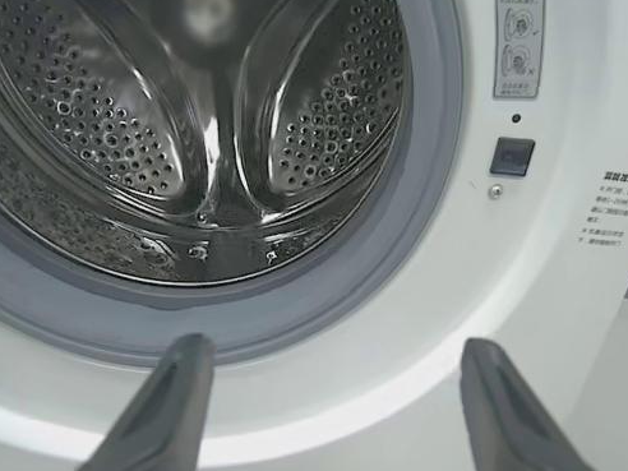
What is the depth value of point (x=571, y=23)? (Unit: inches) Looks like 12.6 inches.
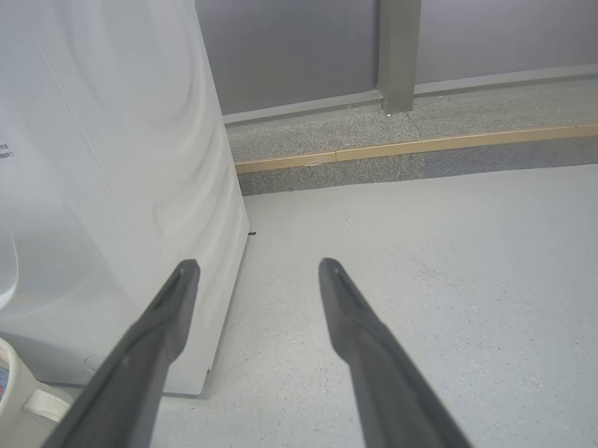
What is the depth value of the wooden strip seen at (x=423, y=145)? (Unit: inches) Looks like 34.4 inches.
